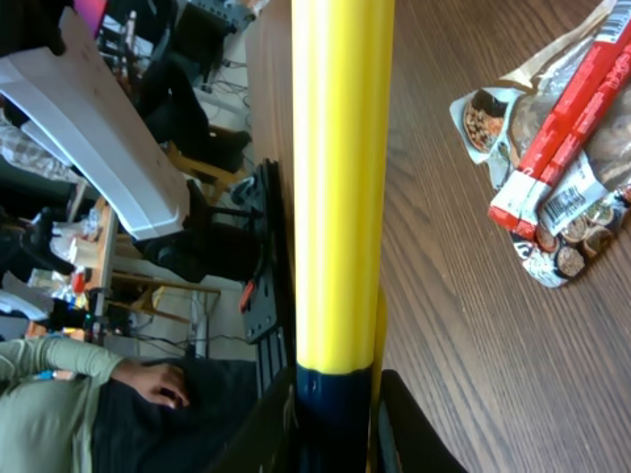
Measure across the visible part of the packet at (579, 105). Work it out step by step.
Actual size ≈ 2.8 cm
Endpoints: (561, 94), (601, 119)
Apparent size = √((601 − 561)² + (119 − 94)²) = 47 px
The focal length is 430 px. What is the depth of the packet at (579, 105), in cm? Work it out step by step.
Depth = focal length × actual size / apparent size = 430 × 2.8 / 47 = 25.6 cm
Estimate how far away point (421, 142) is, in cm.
39.7
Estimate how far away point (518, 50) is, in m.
0.34
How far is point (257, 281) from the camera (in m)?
0.53
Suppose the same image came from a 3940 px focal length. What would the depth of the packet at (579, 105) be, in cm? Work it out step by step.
Depth = focal length × actual size / apparent size = 3940 × 2.8 / 47 = 234.7 cm
